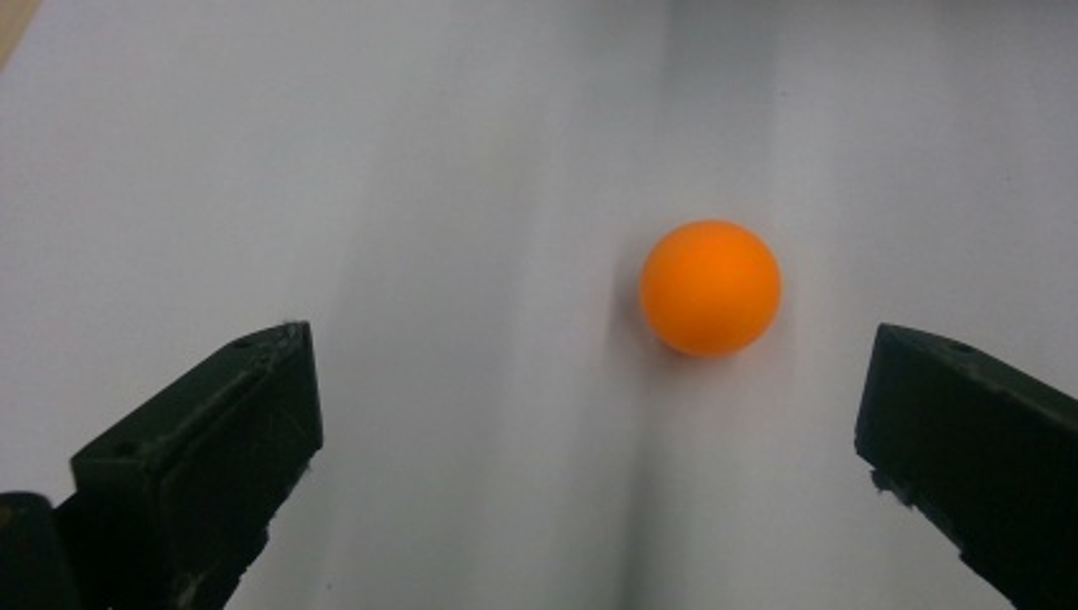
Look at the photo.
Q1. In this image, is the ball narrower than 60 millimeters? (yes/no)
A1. Yes

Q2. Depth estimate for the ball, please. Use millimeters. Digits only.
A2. 150

